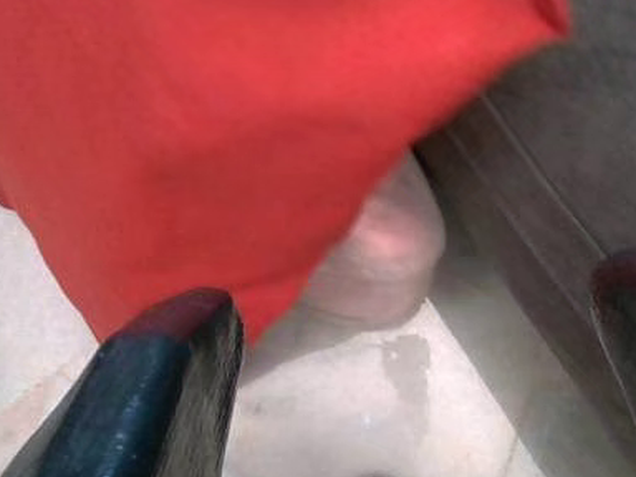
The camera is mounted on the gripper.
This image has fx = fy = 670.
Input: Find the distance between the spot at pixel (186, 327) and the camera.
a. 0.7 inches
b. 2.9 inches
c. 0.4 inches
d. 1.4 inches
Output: b
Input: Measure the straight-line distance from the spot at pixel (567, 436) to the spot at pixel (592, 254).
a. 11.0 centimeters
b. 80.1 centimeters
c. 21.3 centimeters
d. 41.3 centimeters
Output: d
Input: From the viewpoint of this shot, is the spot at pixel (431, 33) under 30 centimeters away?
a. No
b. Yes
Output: b
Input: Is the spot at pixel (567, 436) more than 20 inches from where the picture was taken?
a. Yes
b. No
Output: a
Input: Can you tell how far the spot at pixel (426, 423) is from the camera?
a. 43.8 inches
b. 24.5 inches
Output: b
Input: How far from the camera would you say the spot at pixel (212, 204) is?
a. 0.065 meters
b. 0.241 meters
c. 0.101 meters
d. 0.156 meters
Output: b
